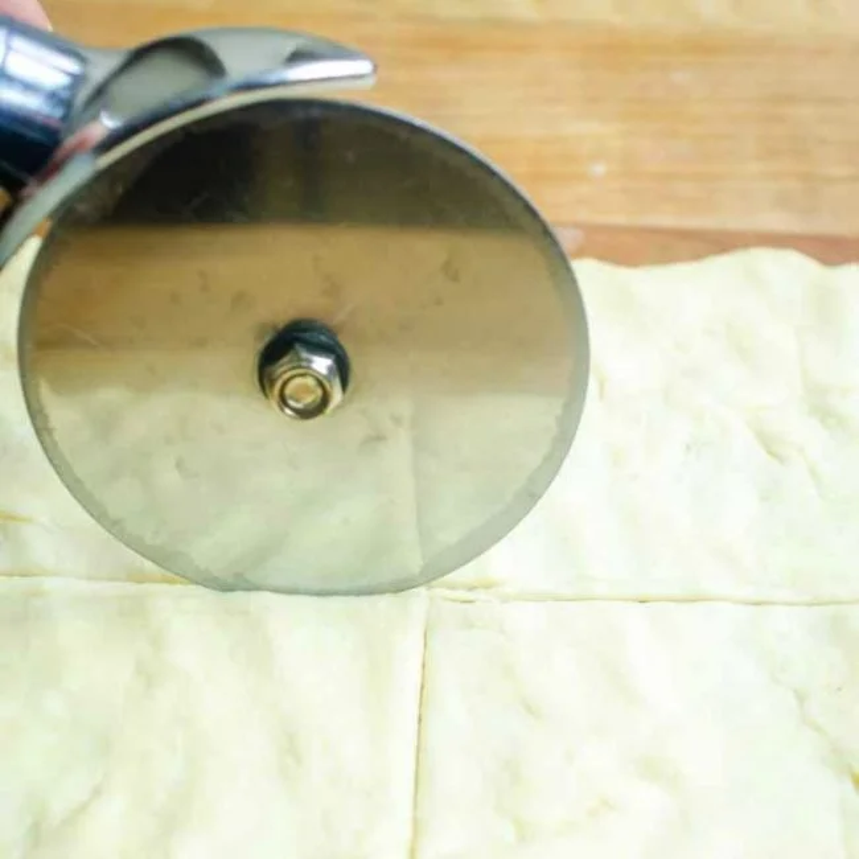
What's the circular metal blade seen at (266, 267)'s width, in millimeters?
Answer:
84
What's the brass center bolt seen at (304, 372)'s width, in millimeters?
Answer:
13
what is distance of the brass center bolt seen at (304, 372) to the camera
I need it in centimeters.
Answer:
30
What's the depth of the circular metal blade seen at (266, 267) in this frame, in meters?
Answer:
0.30
